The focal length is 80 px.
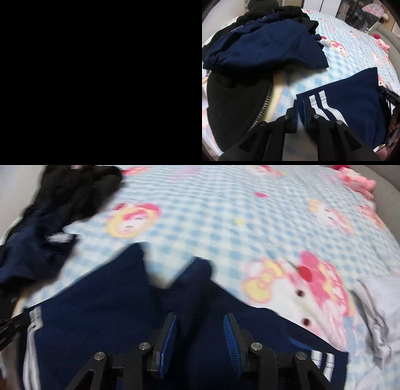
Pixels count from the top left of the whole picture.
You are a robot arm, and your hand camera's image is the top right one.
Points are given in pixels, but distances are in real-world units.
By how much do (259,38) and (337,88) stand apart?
16.7cm

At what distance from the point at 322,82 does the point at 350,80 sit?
7.4cm

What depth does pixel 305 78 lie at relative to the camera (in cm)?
14.5

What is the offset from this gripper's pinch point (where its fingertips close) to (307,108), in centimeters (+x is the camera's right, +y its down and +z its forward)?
(1.0, 0.0, -3.5)

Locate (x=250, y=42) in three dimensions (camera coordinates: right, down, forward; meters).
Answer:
(-0.074, -0.058, 0.087)

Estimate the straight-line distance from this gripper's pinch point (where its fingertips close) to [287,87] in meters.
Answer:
0.032

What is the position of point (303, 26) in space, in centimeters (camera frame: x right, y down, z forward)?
(0.7, -10.2, 11.6)

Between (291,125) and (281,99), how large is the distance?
0.059 meters

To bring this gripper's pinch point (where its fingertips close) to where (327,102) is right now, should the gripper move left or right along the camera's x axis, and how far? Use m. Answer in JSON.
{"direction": "right", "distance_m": 0.052}

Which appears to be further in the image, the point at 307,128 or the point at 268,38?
the point at 268,38

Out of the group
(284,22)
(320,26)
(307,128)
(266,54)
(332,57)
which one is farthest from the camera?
(320,26)

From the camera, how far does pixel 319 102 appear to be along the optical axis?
5.05 inches

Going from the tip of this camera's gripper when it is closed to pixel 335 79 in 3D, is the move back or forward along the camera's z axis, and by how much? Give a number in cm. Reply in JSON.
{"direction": "forward", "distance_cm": 2.9}

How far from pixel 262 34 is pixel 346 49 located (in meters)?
0.320

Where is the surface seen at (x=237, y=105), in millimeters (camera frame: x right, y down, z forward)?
(-98, 38, 87)

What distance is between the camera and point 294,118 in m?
0.076

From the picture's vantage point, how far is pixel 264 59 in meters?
0.083

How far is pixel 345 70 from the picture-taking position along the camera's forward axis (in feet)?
0.599

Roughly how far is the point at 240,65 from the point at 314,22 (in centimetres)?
27.0

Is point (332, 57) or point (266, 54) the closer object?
point (266, 54)

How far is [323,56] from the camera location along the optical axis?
0.137 meters

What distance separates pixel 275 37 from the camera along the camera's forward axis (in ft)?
0.311

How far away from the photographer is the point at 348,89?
14.3cm

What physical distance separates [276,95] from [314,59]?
86mm

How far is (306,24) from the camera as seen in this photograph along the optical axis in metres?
0.218

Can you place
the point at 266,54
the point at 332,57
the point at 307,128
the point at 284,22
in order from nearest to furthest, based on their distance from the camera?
the point at 307,128 < the point at 266,54 < the point at 284,22 < the point at 332,57

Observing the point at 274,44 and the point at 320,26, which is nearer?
the point at 274,44
